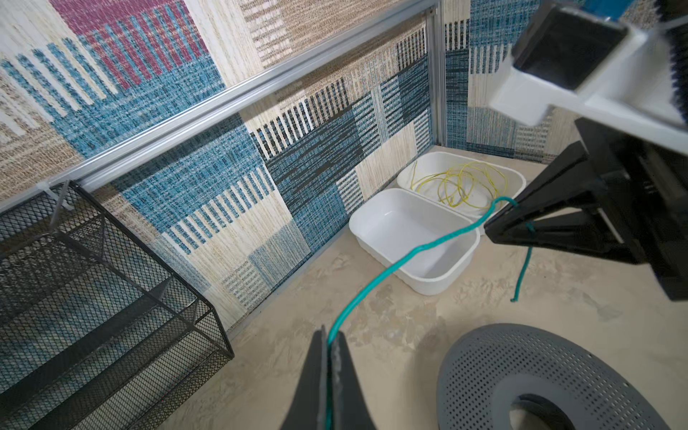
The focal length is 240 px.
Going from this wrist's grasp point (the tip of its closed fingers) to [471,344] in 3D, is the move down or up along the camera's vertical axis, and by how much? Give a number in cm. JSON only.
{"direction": "down", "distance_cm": 11.5}

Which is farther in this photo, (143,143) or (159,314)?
(159,314)

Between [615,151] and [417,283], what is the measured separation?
32.6cm

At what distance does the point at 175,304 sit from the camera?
1.407 ft

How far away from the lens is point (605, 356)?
1.039 ft

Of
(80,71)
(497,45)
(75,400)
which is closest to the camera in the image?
(80,71)

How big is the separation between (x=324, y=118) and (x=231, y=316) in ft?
1.521

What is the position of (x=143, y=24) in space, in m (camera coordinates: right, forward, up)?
(-0.243, 0.313, 0.223)

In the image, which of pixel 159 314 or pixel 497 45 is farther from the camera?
pixel 497 45

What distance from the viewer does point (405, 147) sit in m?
0.751

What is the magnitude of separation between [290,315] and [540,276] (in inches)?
18.27

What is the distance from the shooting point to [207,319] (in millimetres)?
456

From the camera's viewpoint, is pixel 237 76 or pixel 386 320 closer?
pixel 237 76

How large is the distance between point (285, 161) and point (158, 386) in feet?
1.552

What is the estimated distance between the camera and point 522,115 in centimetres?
12.5

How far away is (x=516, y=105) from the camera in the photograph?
0.124m

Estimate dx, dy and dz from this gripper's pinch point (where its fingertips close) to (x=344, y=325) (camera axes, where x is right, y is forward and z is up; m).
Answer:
(0.027, 0.361, -0.156)

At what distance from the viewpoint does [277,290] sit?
1.911 ft

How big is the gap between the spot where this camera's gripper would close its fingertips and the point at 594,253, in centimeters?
18.5

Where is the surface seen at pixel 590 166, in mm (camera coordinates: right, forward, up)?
(148, 137, 22)

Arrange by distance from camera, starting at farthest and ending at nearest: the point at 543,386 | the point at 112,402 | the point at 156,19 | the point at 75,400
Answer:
the point at 112,402 → the point at 75,400 → the point at 156,19 → the point at 543,386

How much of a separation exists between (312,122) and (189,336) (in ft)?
1.534

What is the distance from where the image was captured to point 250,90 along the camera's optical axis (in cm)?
38.2

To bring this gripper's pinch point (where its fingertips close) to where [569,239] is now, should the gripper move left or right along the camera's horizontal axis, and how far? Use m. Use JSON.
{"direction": "right", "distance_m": 0.167}

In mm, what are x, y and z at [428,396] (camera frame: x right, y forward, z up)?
(140, 342, -251)

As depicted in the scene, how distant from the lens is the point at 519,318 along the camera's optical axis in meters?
0.376

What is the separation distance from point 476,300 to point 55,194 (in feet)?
1.997
